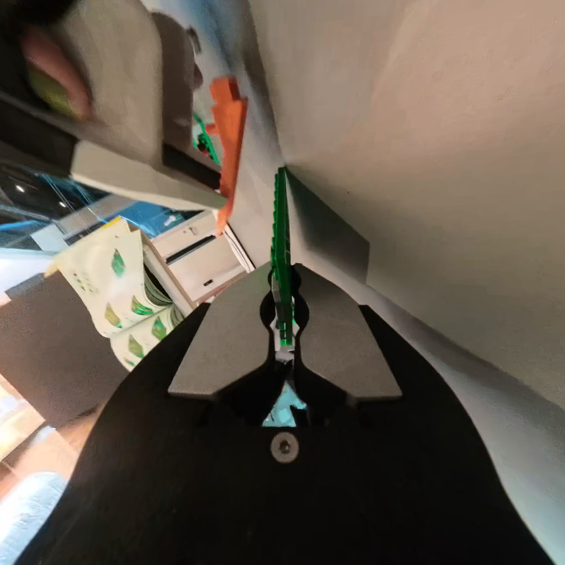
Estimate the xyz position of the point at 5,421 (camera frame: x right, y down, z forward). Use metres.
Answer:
(-2.218, 1.112, 1.900)

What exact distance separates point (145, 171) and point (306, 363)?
0.300ft

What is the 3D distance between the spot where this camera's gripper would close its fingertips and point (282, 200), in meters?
0.05

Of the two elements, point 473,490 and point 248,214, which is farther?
point 248,214

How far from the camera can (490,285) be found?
5.7 cm

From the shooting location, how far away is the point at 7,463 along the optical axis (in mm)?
2194

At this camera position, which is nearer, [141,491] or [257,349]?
[141,491]

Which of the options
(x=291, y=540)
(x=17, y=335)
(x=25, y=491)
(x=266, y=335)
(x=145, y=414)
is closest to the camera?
(x=291, y=540)

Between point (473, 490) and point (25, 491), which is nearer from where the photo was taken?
point (473, 490)

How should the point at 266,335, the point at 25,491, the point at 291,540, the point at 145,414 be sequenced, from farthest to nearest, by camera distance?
the point at 25,491, the point at 266,335, the point at 145,414, the point at 291,540

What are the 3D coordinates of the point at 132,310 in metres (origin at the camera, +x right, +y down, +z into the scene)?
(-0.277, 0.052, 0.437)

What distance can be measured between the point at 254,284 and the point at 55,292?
58.7 centimetres

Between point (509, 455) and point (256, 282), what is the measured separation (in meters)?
0.12

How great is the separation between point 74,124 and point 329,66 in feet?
0.28

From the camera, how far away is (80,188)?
4.45m

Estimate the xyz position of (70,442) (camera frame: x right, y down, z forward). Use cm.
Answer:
(-255.7, 193.5, 286.3)

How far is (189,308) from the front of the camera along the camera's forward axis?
1.576 ft

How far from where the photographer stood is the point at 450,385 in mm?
96

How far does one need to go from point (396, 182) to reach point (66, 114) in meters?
0.11

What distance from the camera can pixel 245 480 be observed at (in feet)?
0.15

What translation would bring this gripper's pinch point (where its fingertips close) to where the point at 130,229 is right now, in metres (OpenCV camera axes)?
(-0.281, -0.090, 0.295)

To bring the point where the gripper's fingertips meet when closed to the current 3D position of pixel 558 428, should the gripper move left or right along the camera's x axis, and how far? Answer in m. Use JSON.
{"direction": "right", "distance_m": 0.073}

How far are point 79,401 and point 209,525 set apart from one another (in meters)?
0.72

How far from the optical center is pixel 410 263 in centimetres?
7.7

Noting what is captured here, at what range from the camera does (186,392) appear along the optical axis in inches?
2.51

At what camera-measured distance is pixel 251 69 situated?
0.309ft

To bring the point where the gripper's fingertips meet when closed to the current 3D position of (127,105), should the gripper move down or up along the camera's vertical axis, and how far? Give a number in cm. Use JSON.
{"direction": "up", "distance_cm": 5.2}
